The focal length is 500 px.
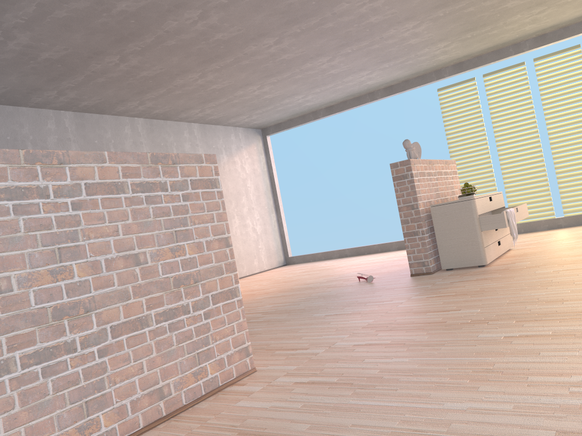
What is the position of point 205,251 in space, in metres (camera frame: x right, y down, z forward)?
(-0.38, 0.15, 2.26)

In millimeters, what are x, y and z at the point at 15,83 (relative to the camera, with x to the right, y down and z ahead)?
(-2615, -1279, 4777)

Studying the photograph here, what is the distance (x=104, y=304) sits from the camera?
5.92 ft

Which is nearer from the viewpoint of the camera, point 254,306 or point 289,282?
point 254,306

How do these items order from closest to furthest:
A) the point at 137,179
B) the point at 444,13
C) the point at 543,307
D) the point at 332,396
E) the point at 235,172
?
the point at 332,396
the point at 137,179
the point at 543,307
the point at 444,13
the point at 235,172

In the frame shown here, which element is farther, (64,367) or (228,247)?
(228,247)

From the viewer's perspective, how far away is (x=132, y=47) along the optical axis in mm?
4456

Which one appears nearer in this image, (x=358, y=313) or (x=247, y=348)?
(x=247, y=348)

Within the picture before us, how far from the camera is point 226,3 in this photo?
3.95 m

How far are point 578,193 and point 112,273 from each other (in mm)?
6251

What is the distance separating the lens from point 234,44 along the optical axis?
4.83 meters

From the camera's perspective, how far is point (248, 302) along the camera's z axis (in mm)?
4937

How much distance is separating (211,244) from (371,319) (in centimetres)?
127

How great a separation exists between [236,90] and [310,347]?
4.41 m

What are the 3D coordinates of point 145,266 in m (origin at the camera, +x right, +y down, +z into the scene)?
(-0.57, 0.19, 1.98)

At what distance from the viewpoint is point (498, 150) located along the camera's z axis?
269 inches

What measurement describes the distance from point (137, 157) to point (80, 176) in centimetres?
28

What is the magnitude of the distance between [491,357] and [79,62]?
424 centimetres

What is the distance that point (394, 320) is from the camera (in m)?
2.94

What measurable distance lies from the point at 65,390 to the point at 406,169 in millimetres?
3566

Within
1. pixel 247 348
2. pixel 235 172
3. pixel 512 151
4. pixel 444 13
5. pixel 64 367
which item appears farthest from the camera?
pixel 235 172

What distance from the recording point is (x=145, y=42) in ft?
14.5

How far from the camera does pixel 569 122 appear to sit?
6.36 metres
